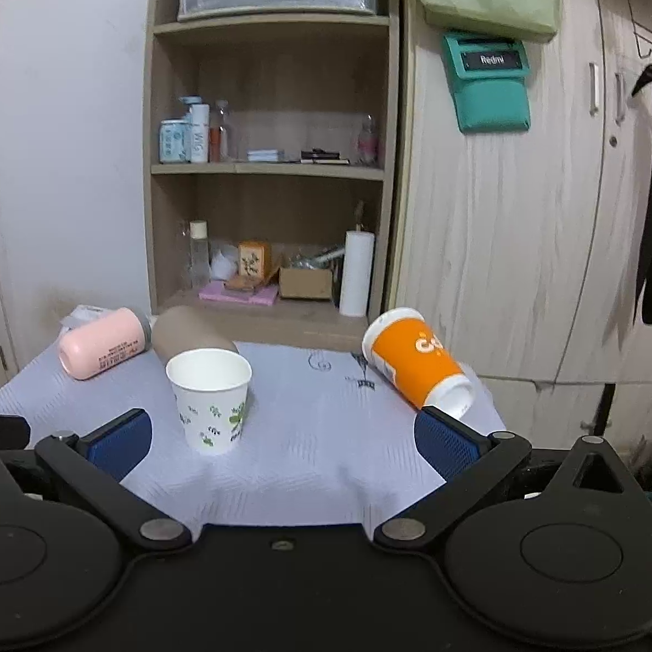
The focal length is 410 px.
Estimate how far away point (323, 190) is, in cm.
98.2
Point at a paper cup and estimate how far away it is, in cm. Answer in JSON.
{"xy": [213, 400], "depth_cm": 32.4}
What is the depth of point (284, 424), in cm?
40.2
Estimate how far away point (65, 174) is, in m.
1.156
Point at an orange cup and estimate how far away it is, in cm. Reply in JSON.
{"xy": [419, 364], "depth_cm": 41.4}
